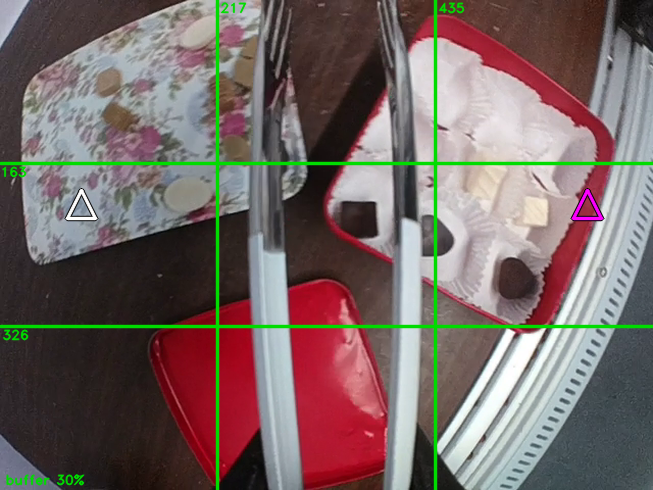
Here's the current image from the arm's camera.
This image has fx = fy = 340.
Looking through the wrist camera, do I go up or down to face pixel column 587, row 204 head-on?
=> Up.
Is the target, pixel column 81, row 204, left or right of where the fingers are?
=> Left.
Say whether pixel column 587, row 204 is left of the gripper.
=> No.
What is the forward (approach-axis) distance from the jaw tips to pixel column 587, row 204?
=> Approximately 156 millimeters.
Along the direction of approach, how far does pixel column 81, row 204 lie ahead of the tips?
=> Approximately 195 millimeters.
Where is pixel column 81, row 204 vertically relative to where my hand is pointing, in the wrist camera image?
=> Up 22 millimeters.
